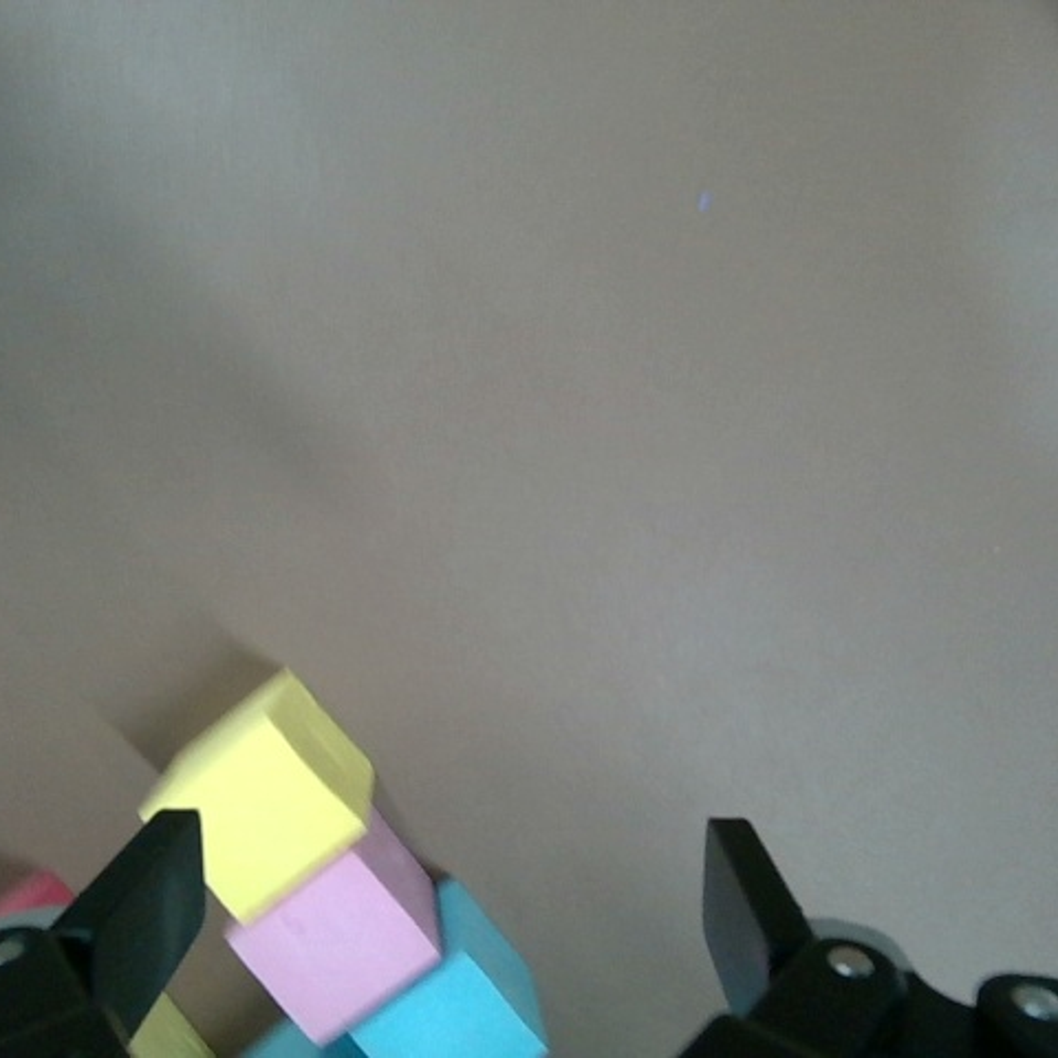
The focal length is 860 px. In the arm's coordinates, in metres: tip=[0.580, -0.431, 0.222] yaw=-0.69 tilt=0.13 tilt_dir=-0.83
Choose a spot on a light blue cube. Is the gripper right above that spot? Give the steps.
Light blue cube: at (470, 1008)
Going straight down, the gripper lands at: (424, 624)
Gap right in the picture ≈ 0.013 m
Gap up in the picture ≈ -0.144 m
Picture right, in the arm's axes = (cos(yaw), sin(yaw)) = (cos(-0.69), sin(-0.69)) = (0.771, -0.637)
Picture up, in the arm's axes = (-sin(yaw), cos(yaw)) = (0.637, 0.771)
Move = gap right × picture right + gap up × picture up = 0.013 × (0.771, -0.637) + (-0.144) × (0.637, 0.771) = (-0.082, -0.119) m
Target = tip + move = (0.580, -0.431) + (-0.082, -0.119) = (0.498, -0.550) m
Distance to move = √((-0.082)² + (-0.119)²) = 0.145 m
Lined up (within 0.02 m)? 0.145 ≥ 0.02, so no
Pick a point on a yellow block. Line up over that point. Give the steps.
Yellow block: at (274, 776)
Going straight down, the gripper lands at: (424, 624)
Gap right in the picture ≈ -0.059 m
Gap up in the picture ≈ -0.043 m
Picture right, in the arm's axes = (cos(yaw), sin(yaw)) = (cos(-0.69), sin(-0.69)) = (0.771, -0.637)
Picture up, in the arm's axes = (-sin(yaw), cos(yaw)) = (0.637, 0.771)
Move = gap right × picture right + gap up × picture up = -0.059 × (0.771, -0.637) + (-0.043) × (0.637, 0.771) = (-0.073, 0.004) m
Target = tip + move = (0.580, -0.431) + (-0.073, 0.004) = (0.507, -0.427) m
Distance to move = √((-0.073)² + 0.004²) = 0.073 m
Lined up before the move (within 0.02 m)? 0.073 ≥ 0.02, so no
